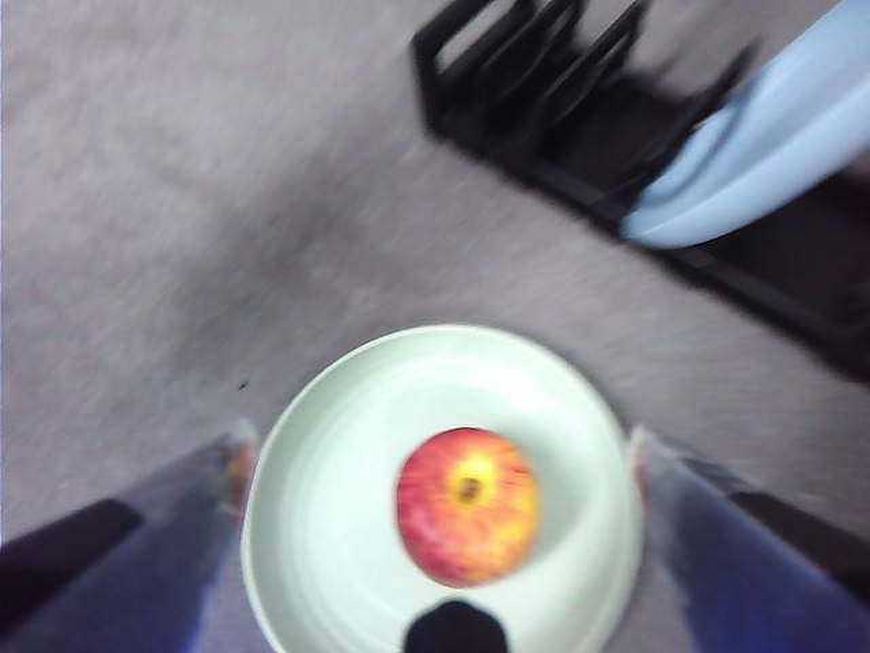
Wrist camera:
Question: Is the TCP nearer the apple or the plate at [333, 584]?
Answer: apple

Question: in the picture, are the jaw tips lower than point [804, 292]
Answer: yes

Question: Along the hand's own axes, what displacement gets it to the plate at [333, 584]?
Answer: left: 2.2 inches, down: 6.5 inches and forward: 5.1 inches

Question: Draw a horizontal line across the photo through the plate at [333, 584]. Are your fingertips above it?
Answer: yes

